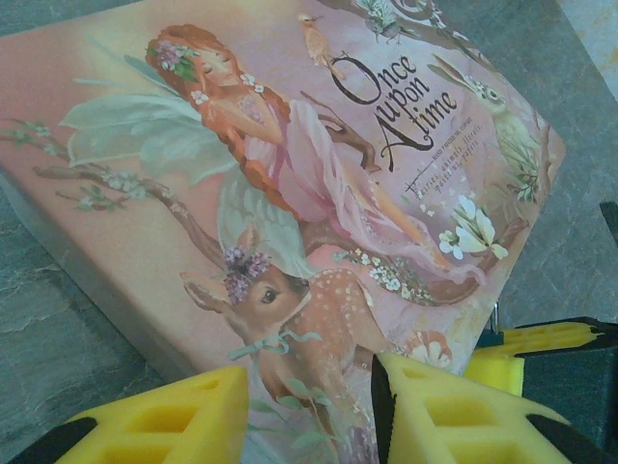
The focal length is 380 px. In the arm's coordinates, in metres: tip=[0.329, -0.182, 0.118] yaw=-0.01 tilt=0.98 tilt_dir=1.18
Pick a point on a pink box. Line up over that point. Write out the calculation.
Pink box: pixel (290, 193)
Spot straight below the gripper: (269, 379)
Offset right in the image ~ 0.004 m
Offset up in the image ~ 0.064 m
Image right, in the arm's axes = (cos(yaw), sin(yaw)) = (cos(-0.01), sin(-0.01)) = (1.000, -0.010)
Image up, in the arm's axes = (-sin(yaw), cos(yaw)) = (0.010, 1.000)
Move = offset right * image right + offset up * image up = 0.004 * (1.000, -0.010) + 0.064 * (0.010, 1.000) = (0.005, 0.064) m
New position = tip + move = (0.329, -0.182) + (0.005, 0.064) = (0.334, -0.118) m
Distance to move = sqrt(0.005**2 + 0.064**2) = 0.064 m
Lined up to begin with (within 0.02 m)? 0.064 >= 0.02, so no
